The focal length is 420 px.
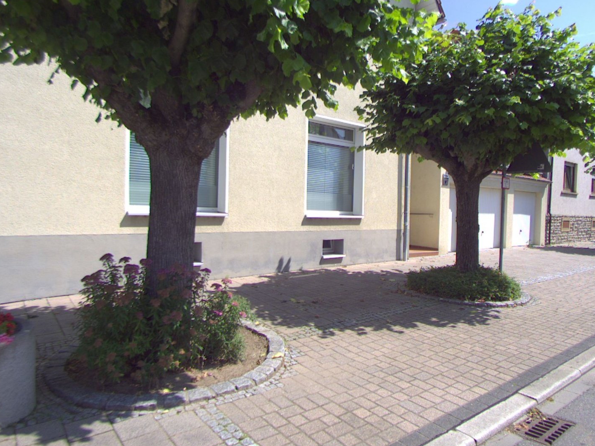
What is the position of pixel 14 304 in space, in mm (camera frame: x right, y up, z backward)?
(-3849, -1066, -5908)

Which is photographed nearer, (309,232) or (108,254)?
(108,254)

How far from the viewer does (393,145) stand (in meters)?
7.08

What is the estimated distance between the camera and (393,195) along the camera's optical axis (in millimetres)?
10819

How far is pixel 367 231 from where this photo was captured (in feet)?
33.8

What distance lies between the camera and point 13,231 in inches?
236

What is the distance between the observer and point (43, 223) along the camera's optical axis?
6.21m

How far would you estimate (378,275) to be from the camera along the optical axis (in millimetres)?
8634

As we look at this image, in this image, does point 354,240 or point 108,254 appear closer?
point 108,254

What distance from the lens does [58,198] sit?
248 inches

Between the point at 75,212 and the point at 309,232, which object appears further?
the point at 309,232

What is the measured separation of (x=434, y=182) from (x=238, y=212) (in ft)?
23.2

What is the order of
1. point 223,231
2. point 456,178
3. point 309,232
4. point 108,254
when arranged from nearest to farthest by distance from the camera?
point 108,254 → point 456,178 → point 223,231 → point 309,232

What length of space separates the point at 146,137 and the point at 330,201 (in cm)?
656

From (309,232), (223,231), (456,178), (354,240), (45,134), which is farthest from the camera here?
(354,240)

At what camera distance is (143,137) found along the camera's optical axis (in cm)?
376

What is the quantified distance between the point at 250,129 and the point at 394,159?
429cm

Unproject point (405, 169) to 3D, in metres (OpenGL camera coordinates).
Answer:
(2.90, 1.36, -11.02)

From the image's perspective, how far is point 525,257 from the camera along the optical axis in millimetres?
12208

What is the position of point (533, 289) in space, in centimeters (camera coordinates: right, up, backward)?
(449, -122, -776)

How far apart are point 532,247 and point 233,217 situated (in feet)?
39.3

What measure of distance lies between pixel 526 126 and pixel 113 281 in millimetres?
6413

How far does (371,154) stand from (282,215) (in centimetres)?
299
